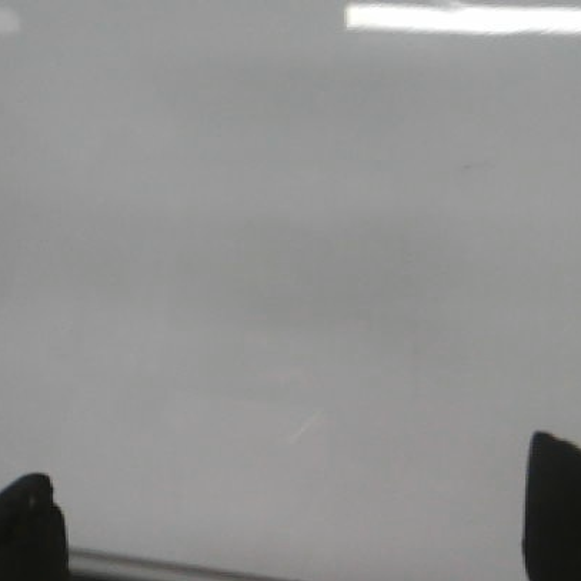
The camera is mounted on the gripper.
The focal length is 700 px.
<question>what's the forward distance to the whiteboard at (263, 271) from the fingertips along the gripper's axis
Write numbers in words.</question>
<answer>two hundred thirty-one millimetres</answer>
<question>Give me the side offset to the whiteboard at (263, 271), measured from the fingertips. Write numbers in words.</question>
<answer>left: fifteen millimetres</answer>
